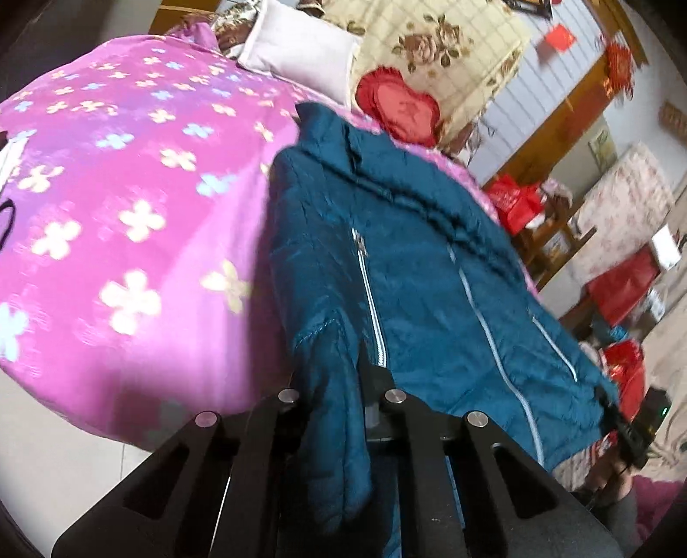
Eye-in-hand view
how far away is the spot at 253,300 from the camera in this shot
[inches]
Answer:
6.7 in
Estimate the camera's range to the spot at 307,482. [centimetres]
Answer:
6.2 cm
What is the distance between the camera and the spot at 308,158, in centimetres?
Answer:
30.1 cm
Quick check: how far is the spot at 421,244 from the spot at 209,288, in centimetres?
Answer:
23.9 cm
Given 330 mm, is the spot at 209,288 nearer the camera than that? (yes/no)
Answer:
yes
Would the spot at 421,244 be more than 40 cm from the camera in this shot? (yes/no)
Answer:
no
